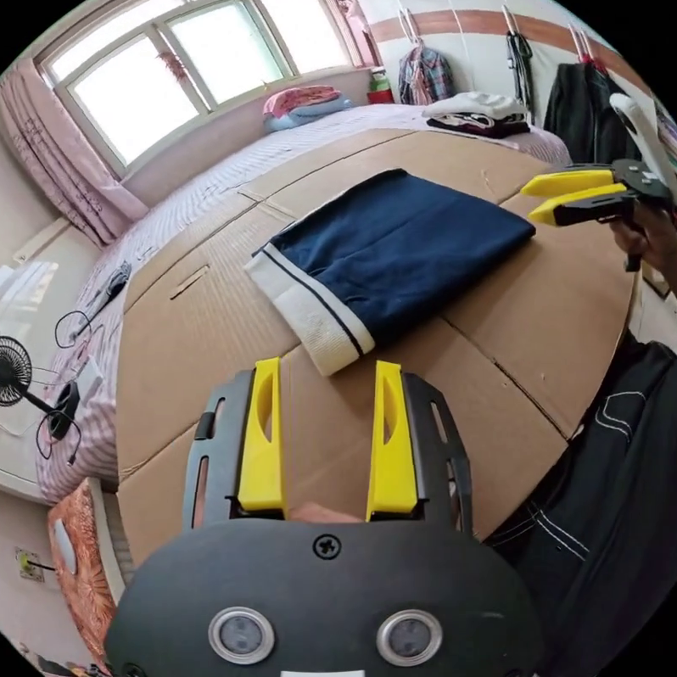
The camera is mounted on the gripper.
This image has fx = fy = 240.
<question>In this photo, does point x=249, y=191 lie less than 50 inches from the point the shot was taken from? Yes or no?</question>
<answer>yes</answer>
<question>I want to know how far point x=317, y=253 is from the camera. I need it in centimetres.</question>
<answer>30.9 centimetres</answer>
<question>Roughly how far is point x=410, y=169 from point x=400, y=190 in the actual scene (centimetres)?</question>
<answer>19.3 centimetres</answer>
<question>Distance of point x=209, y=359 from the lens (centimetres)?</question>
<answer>31.9 centimetres</answer>
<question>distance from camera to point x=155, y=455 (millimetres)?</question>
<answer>248 millimetres</answer>
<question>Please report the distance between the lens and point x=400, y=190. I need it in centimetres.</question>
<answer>38.5 centimetres</answer>
